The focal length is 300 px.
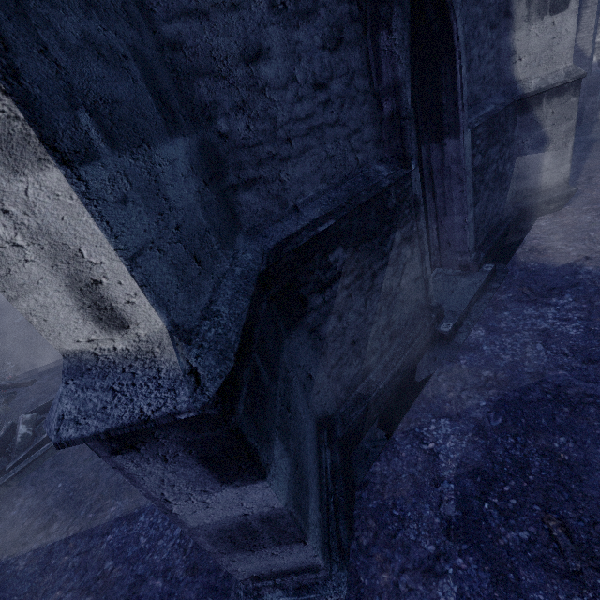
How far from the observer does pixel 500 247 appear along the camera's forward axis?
18.5 ft

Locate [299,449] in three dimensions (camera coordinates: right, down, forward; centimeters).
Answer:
(0, 108, 217)

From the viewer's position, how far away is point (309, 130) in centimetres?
261

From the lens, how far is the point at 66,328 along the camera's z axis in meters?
1.17

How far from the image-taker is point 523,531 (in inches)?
93.7

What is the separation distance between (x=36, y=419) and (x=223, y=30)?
21.6 feet

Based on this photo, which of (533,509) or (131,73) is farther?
(533,509)

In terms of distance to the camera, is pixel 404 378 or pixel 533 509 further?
pixel 404 378

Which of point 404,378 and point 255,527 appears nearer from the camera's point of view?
point 255,527

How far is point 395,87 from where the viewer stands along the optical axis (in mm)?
2984

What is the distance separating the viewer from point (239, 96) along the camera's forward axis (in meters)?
2.13

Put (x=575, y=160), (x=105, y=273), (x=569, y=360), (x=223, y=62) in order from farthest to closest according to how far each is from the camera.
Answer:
(x=575, y=160), (x=569, y=360), (x=223, y=62), (x=105, y=273)

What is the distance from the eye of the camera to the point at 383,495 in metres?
2.90

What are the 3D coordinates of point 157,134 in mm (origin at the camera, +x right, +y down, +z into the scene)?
(-705, -821, 1489)

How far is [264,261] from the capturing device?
2279 millimetres

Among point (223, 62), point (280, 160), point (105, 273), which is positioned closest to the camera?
point (105, 273)

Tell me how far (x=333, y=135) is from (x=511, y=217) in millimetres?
4964

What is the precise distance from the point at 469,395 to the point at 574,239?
13.2 ft

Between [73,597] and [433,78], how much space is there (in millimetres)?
7257

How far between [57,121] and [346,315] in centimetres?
251

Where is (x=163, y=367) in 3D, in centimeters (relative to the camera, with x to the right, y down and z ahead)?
(-53, 26, 116)

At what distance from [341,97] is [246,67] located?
3.45 feet

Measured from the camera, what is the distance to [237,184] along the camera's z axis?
7.32ft
